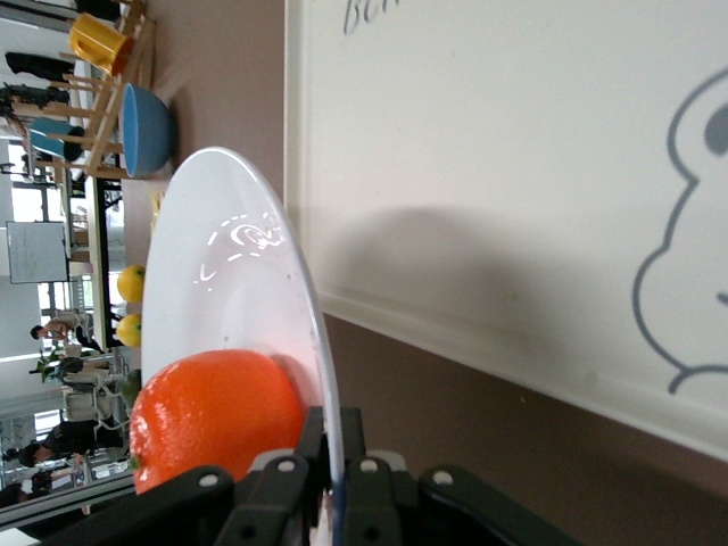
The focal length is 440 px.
Tell me if the tray at (x=512, y=171) is beyond 0.4 m from the camera. Write 1 for yes and 0 for no.
=> 0
What's the range from the camera to the spot at (x=396, y=218) in metres? Number only.
=> 0.247
Now find how far the spot at (x=269, y=47) is from the tray at (x=512, y=171). Answer in metres. Number only.
=> 0.280
Please report the distance between the lens and the spot at (x=412, y=340). Answer in metres. Number only.
=> 0.239
is the camera less than 0.2 m away from the spot at (x=334, y=399)
Write 1 for yes and 0 for no.
=> 1
Estimate the distance from the camera to the spot at (x=269, y=47). Answer in metres. Number only.
=> 0.372
